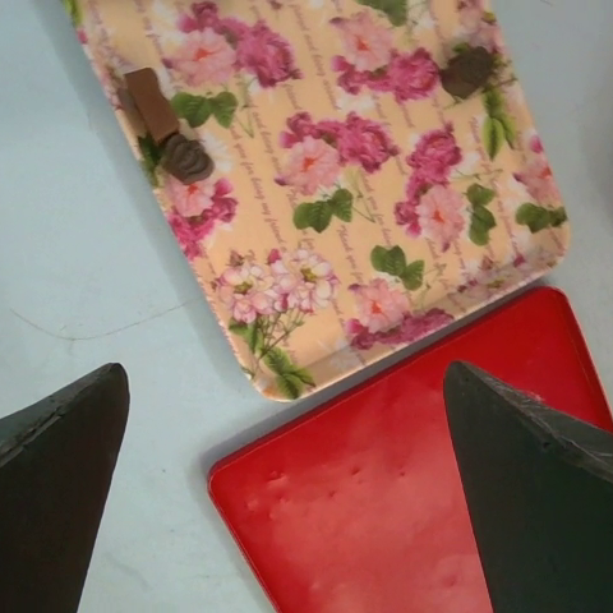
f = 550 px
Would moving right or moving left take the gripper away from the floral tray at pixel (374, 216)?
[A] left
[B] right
A
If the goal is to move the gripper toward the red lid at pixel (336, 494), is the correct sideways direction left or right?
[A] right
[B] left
A
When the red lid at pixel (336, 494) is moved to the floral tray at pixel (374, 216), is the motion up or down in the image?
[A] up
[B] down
A
